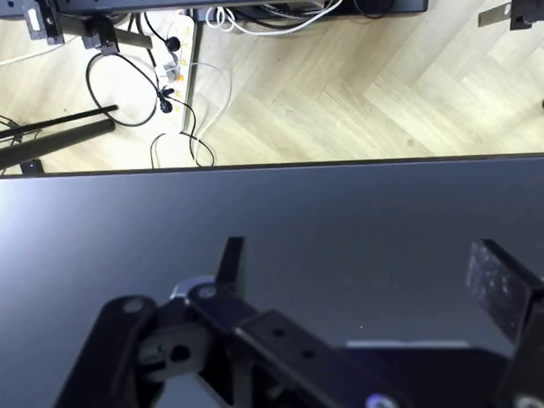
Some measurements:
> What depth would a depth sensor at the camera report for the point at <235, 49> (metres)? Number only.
1.26
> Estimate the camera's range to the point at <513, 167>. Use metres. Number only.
0.43
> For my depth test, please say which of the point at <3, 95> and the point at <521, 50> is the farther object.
point at <3, 95>
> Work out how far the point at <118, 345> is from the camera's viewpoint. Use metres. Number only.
0.09
